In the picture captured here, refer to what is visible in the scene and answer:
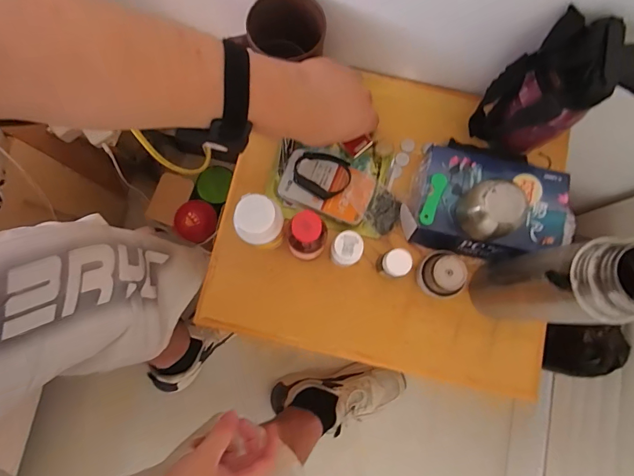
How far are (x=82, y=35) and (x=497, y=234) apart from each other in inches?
15.58

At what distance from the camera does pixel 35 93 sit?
26.5 cm

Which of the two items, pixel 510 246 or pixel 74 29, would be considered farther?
pixel 510 246

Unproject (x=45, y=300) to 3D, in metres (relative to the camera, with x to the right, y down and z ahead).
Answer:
(-0.290, 0.066, 0.427)

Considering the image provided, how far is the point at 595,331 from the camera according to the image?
0.692 meters

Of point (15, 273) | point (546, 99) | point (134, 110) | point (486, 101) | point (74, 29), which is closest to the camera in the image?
point (74, 29)

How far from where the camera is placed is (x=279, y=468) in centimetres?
63.3

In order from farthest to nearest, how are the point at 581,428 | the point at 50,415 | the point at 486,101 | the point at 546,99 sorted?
the point at 50,415 > the point at 581,428 > the point at 486,101 > the point at 546,99

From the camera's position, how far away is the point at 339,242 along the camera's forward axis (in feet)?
1.407

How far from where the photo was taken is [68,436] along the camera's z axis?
2.819 ft

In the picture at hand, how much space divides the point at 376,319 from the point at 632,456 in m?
0.588

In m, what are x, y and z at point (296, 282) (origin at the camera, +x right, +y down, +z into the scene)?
(-0.024, 0.053, 0.478)

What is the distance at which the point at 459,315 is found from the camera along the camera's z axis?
18.85 inches

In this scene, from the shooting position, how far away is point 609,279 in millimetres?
282

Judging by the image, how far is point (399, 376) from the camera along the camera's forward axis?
90.9cm

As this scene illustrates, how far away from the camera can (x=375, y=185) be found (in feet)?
1.572

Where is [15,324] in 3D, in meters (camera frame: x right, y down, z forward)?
(-0.315, 0.091, 0.416)

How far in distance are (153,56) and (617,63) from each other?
37.6 cm

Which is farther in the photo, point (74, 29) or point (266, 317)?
point (266, 317)

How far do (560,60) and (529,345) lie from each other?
12.13 inches

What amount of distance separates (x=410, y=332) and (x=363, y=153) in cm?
22.5

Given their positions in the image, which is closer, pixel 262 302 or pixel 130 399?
pixel 262 302

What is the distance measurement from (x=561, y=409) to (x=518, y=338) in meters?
0.499
